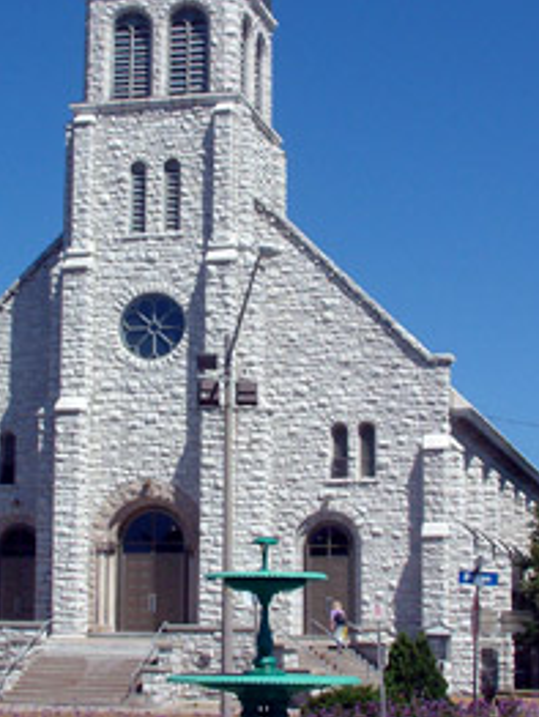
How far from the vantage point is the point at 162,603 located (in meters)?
43.0

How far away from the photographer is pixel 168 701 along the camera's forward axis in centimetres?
3707

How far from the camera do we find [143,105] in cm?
4435

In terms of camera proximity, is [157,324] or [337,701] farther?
[157,324]

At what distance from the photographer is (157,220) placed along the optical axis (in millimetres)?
44079

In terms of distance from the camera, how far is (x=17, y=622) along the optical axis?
140 ft

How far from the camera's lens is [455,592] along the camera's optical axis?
4166 centimetres

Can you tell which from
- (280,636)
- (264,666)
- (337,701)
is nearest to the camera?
(264,666)

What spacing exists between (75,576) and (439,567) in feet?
30.6

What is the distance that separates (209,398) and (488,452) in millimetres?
16524

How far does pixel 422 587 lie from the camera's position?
41.5 meters

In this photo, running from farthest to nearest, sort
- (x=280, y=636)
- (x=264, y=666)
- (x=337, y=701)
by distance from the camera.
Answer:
(x=280, y=636) → (x=337, y=701) → (x=264, y=666)

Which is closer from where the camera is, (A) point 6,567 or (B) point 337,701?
(B) point 337,701

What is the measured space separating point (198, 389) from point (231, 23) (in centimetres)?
1001

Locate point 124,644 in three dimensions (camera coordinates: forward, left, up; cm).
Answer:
(4080, 362, -715)

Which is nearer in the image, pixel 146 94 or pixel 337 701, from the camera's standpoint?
pixel 337 701

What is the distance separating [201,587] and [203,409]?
4.57 m

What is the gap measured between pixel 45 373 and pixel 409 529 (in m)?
10.9

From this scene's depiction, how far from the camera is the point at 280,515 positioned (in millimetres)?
42763

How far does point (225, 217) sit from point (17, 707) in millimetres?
14267

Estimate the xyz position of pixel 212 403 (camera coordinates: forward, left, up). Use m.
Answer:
(41.68, 1.47, -1.15)

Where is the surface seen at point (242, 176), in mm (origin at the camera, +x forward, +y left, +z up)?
(43689, 738, 4837)

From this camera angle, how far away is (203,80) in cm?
4438
